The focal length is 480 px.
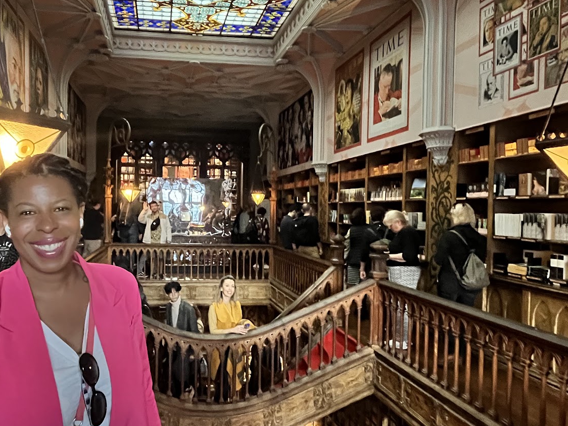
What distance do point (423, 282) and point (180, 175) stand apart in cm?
1163

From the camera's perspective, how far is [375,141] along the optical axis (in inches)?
365

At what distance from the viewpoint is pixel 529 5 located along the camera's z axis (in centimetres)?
596

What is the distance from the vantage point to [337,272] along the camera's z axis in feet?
22.5

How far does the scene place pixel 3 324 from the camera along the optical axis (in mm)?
884

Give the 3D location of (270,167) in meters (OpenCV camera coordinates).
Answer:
(-0.56, -1.48, 15.94)

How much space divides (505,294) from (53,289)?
6.18 meters

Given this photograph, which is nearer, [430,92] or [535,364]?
[535,364]

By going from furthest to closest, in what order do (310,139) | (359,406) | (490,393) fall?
(310,139)
(359,406)
(490,393)

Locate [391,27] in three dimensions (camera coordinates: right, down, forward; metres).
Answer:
(1.79, -3.27, 8.96)

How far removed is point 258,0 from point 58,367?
905 centimetres

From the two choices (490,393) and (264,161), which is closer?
(490,393)

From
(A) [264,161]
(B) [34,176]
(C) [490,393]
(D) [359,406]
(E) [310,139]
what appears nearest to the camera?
(B) [34,176]

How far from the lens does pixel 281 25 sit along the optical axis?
33.6 ft

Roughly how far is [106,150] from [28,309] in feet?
50.6

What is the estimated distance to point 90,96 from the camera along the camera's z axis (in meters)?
13.5

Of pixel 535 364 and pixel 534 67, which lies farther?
pixel 534 67

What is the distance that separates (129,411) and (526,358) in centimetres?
324

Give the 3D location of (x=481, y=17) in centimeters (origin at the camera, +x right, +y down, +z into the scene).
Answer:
(247, -253, 678)

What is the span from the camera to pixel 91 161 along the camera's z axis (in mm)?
13991

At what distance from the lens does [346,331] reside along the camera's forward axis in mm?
5402

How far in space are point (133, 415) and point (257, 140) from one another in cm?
1694

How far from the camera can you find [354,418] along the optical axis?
281 inches
